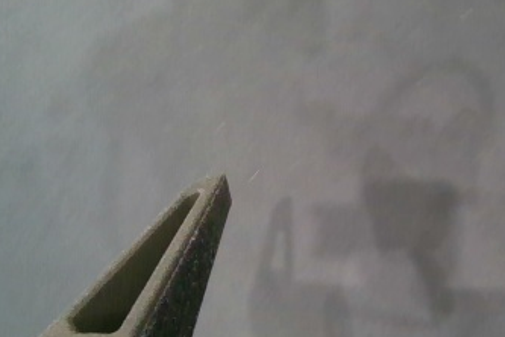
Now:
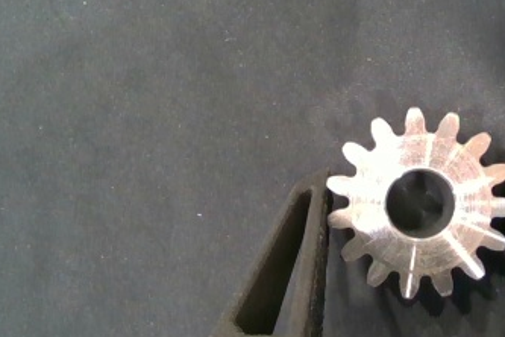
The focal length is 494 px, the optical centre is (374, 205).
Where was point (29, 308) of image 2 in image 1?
[341, 56]
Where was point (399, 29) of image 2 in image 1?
out of view
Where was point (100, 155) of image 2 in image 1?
out of view
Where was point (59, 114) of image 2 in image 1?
out of view
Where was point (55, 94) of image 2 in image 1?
out of view
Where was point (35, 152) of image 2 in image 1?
out of view
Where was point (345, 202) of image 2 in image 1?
out of view
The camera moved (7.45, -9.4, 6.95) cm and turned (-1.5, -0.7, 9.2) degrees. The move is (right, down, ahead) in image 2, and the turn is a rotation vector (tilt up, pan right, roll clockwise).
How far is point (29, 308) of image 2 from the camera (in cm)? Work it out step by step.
Match in image 1: (341, 56)
Lens distortion: small
With the camera's turn undone = (341, 56) rotated by (1.5, 0.7, -9.2) degrees = (322, 49)
Shift in x = 322 - 29 = 293 px
Pixels from centre = 322 - 374 = -52 px
Depth = (focal length · move right - pixels from centre · move ahead) / shift = (494 · 7.45 - (-52) · 6.95) / 293 = (3680.3 - (-361.4)) / 293 = 4041.7 / 293 = 13.8 cm
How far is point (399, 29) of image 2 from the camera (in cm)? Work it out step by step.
Match in image 1: out of view, so can't triangulate
Depth ≈ 13.0 cm
